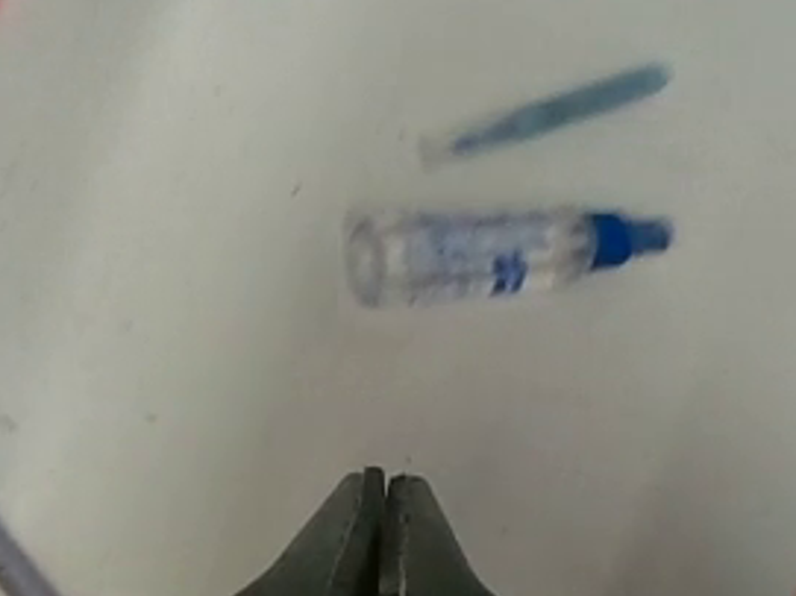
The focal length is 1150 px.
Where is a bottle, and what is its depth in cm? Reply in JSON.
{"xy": [409, 253], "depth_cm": 39.6}
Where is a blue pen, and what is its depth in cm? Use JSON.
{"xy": [638, 83], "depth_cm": 47.0}
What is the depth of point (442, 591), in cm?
10.1
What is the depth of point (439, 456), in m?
0.420
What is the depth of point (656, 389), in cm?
46.5
